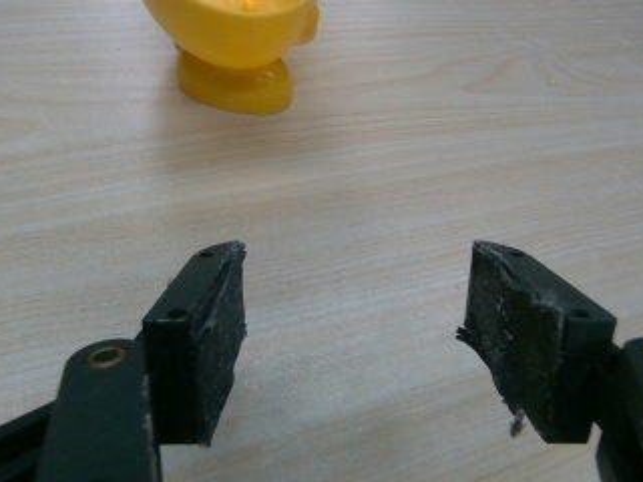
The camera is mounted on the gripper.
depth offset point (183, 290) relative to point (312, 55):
-15 cm
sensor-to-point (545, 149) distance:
22 cm
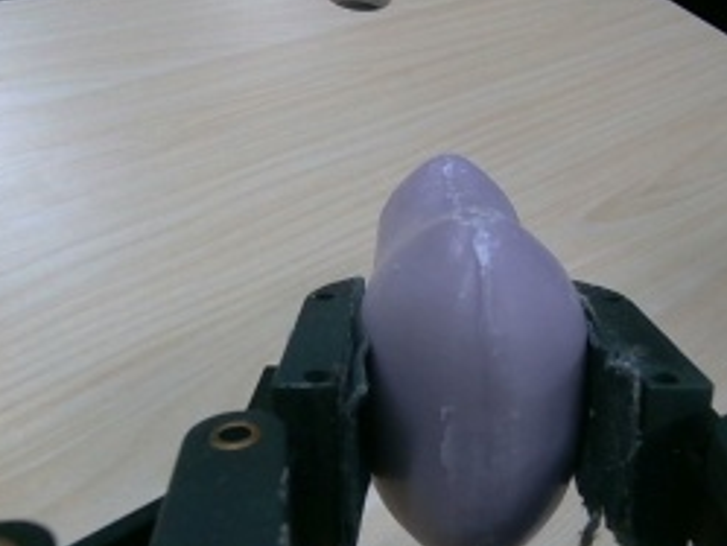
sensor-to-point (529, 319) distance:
8 cm
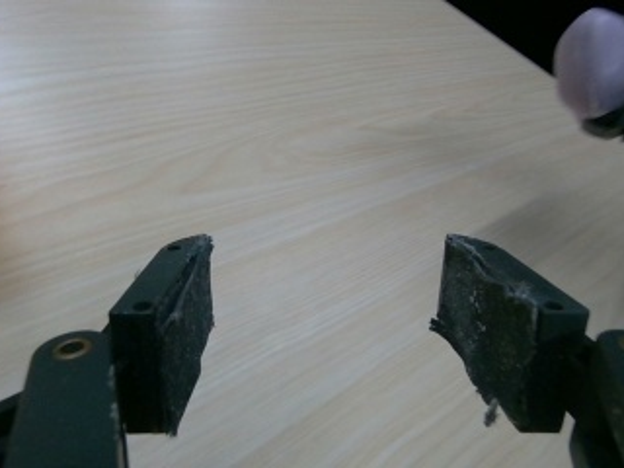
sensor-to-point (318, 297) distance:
22 cm
